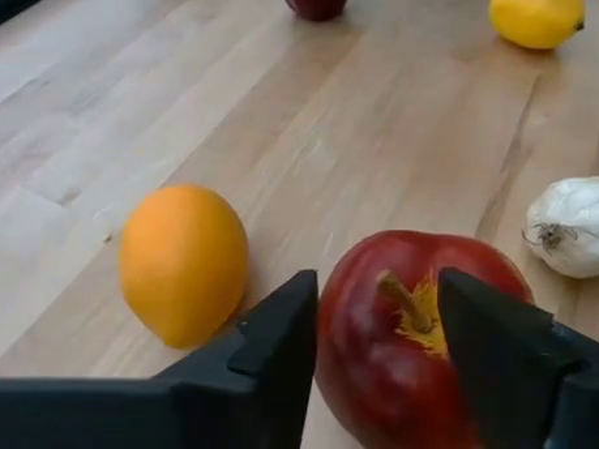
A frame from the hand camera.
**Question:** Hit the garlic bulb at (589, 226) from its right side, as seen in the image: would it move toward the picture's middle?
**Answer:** yes

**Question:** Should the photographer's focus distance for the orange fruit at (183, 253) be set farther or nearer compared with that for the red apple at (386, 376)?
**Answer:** farther

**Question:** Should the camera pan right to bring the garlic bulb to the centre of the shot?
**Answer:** yes

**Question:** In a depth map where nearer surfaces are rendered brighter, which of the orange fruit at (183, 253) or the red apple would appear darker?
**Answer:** the orange fruit

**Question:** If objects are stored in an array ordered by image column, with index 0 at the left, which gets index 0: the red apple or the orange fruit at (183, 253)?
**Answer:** the orange fruit

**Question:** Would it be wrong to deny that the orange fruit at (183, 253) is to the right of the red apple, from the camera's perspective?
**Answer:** no

